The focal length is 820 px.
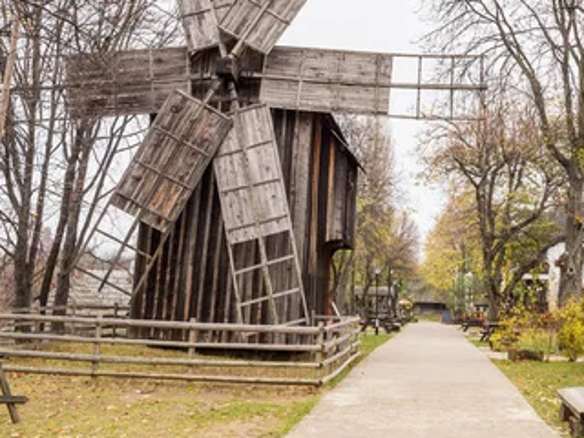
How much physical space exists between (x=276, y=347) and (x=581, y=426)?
251 inches

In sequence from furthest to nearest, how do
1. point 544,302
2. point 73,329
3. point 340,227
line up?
point 544,302, point 73,329, point 340,227

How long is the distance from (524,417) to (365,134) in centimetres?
3016

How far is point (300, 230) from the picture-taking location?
1796 cm

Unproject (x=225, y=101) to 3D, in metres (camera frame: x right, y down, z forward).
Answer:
(-1.49, -2.64, 18.20)

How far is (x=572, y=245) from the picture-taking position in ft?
87.4

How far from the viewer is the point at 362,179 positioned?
42.7 m

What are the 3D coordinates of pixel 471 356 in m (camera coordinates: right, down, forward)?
(5.45, 4.16, 24.78)

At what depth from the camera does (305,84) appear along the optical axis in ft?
59.2

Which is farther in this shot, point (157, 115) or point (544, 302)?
point (544, 302)

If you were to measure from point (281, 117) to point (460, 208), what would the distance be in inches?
1297

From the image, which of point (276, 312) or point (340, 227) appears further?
point (340, 227)

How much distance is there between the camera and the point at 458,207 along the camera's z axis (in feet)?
163

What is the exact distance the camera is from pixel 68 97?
1863 cm

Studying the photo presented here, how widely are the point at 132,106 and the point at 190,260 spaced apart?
376 centimetres

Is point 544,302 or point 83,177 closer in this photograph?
point 83,177

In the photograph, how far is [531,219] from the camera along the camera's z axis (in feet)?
117

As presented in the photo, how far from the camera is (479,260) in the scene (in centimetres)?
5415

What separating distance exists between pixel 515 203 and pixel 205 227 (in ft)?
79.3

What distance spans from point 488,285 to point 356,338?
1464 cm

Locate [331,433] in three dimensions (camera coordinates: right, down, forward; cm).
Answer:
(49, 263, 1021)

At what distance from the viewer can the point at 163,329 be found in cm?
1801

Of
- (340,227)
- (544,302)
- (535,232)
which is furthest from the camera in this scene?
(544,302)
